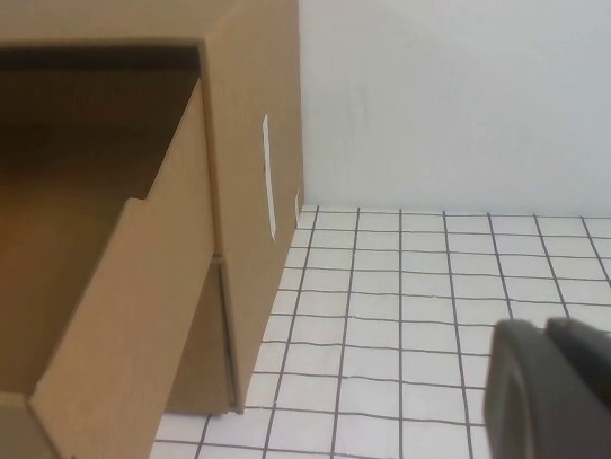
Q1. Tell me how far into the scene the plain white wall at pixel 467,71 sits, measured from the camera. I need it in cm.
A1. Roughly 69.8 cm.

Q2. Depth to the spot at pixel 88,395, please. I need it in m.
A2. Approximately 0.263 m.

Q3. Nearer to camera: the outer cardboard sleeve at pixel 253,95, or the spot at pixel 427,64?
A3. That's the outer cardboard sleeve at pixel 253,95.

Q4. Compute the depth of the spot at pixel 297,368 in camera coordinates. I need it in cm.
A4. I'd say 56.0 cm.

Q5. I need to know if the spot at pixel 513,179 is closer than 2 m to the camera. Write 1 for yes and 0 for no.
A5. 1

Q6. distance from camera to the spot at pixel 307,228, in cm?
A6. I'd say 76.2 cm.

